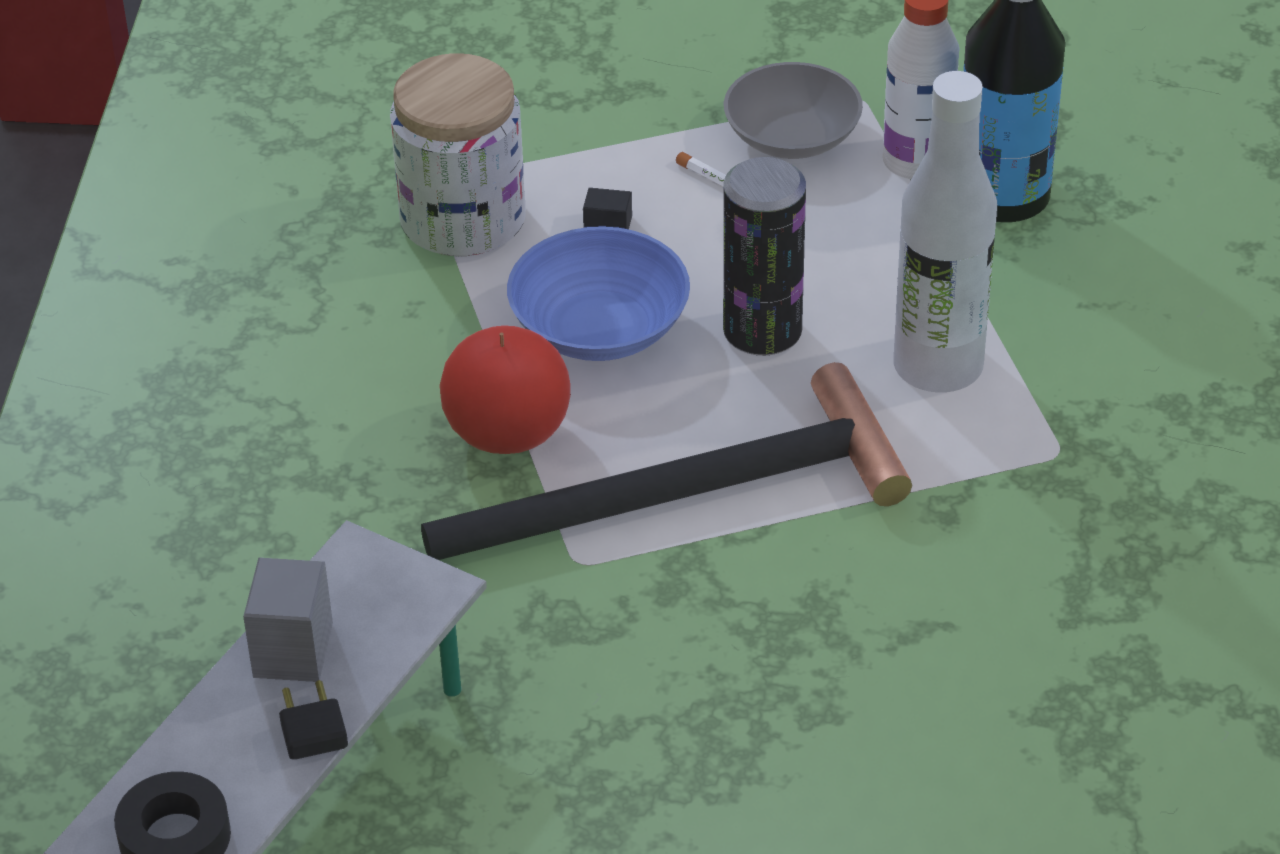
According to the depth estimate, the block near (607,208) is 7.0ft from the camera.
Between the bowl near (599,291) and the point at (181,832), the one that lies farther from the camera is the bowl near (599,291).
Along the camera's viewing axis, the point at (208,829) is 5.4ft out.
